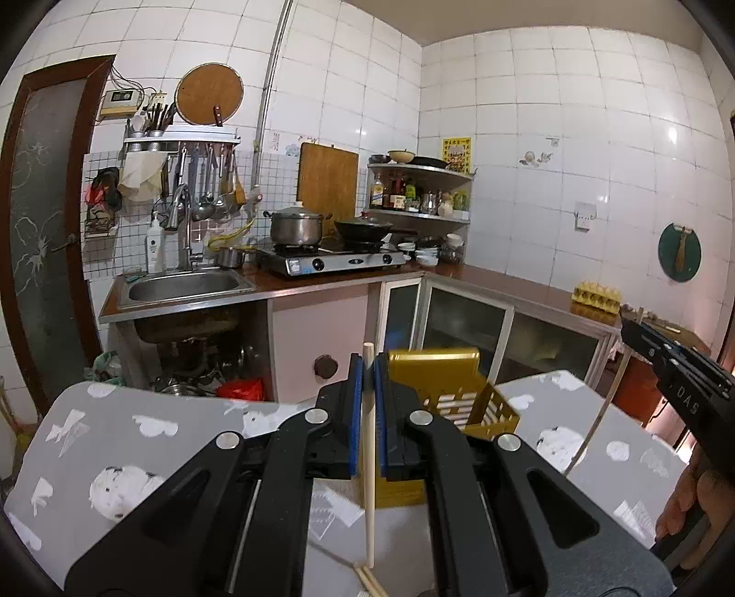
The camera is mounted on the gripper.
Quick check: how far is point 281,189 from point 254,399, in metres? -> 1.11 m or so.
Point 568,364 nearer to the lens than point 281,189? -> Yep.
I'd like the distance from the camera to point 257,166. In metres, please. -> About 1.30 m from the camera.
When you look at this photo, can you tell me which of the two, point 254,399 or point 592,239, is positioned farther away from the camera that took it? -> Point 592,239 is further away.
